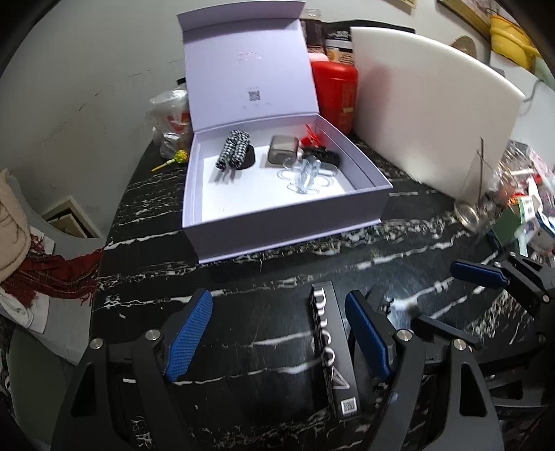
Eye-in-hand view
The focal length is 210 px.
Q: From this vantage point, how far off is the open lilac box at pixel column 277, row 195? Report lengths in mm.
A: 284 mm or so.
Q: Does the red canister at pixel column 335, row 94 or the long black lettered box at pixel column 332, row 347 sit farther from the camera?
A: That would be the red canister.
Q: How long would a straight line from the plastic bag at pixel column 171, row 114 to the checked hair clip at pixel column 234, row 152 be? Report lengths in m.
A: It comes to 0.154 m.
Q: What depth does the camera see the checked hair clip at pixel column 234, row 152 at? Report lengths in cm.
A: Approximately 28.8 cm.
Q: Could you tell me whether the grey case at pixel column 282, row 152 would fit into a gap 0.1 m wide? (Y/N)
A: Y
